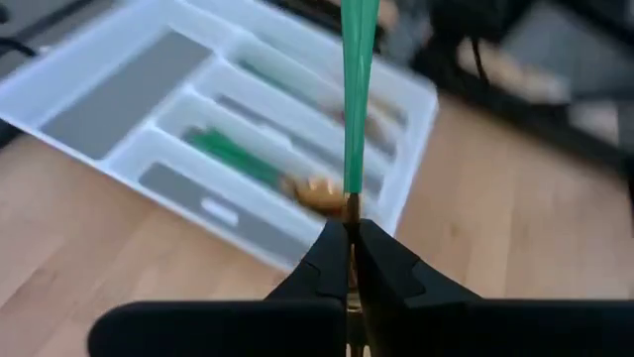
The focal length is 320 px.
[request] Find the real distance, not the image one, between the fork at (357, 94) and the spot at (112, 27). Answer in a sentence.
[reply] The real-world distance between the fork at (357, 94) and the spot at (112, 27) is approximately 40.4 centimetres.
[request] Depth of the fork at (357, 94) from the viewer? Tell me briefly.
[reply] The depth at the fork at (357, 94) is 9.6 centimetres.
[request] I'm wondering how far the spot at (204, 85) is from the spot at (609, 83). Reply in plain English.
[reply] Straight-line distance, the spot at (609, 83) to the spot at (204, 85): 53.5 centimetres.
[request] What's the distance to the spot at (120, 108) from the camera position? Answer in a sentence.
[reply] The photo places the spot at (120, 108) at a depth of 35.1 centimetres.
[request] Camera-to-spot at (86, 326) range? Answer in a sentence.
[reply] The estimated depth of the spot at (86, 326) from the camera is 25.8 centimetres.
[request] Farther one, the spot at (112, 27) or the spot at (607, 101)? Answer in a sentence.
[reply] Comparing the spot at (112, 27) with the spot at (607, 101), the object at greater depth is the spot at (607, 101).
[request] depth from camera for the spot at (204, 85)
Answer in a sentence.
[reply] The range from the camera to the spot at (204, 85) is 35.7 centimetres.
